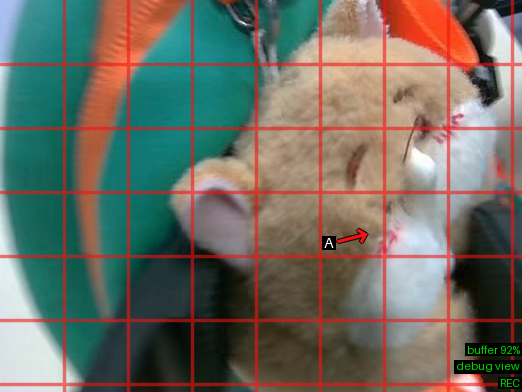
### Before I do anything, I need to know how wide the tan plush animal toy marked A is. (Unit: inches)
3.0 in

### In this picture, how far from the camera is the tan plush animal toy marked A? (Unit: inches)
2.6 in

